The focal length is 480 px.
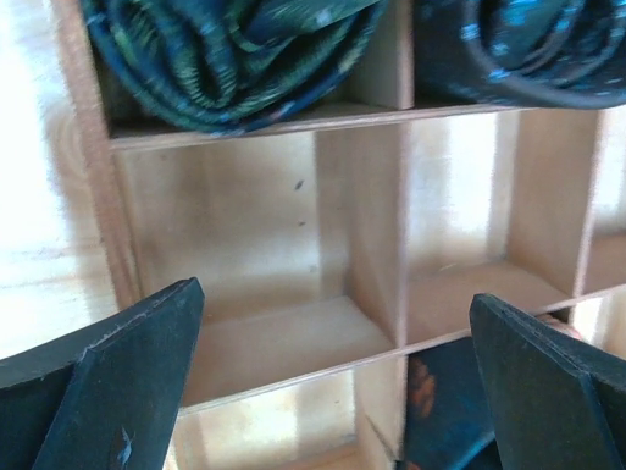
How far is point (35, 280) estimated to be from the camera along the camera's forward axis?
16.8 centimetres

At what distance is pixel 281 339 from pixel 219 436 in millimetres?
65

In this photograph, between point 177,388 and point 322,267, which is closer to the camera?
point 177,388

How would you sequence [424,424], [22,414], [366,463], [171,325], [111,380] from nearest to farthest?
1. [22,414]
2. [111,380]
3. [171,325]
4. [424,424]
5. [366,463]

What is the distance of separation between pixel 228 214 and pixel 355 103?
63 millimetres

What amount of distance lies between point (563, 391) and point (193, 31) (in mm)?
101

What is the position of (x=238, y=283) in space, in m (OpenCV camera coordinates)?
(-0.029, 0.019, 0.190)

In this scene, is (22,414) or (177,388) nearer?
(22,414)

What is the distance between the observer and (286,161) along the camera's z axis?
180 millimetres

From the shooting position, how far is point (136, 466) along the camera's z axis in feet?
0.350

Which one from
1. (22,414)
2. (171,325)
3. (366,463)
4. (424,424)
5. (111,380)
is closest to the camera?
(22,414)

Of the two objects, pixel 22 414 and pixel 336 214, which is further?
pixel 336 214

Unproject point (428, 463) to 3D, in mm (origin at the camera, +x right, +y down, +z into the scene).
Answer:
(41, 80, 164)

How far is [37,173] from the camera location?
0.158 metres

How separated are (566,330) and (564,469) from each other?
0.350ft

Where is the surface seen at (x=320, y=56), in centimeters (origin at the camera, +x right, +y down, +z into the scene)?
(0.2, -4.2, 11.3)

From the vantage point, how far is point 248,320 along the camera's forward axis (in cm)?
19.4

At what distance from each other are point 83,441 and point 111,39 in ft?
0.262

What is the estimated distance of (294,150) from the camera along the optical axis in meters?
0.180

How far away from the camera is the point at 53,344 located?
9.6 centimetres

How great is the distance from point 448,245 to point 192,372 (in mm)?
124

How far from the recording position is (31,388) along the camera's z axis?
7.1cm

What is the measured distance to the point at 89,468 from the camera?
0.087m
